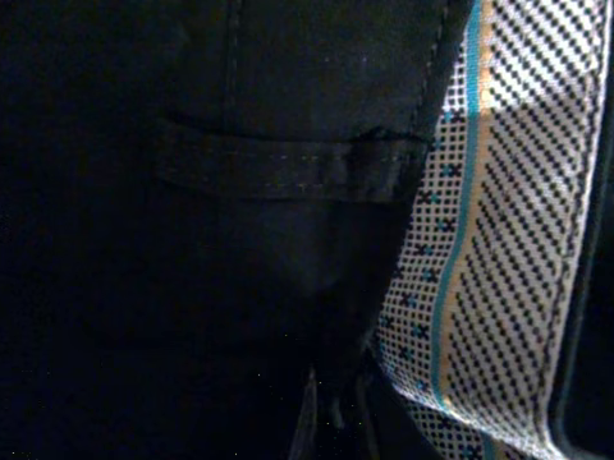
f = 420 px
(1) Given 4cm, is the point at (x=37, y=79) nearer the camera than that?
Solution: nope
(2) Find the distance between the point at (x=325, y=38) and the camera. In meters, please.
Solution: 0.088m
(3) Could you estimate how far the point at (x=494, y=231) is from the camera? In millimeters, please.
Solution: 85mm
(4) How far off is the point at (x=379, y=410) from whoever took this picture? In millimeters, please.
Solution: 68mm
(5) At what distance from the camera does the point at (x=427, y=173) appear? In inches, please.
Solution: 3.6in
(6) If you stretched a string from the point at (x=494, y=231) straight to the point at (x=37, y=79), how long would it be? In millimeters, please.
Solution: 98mm
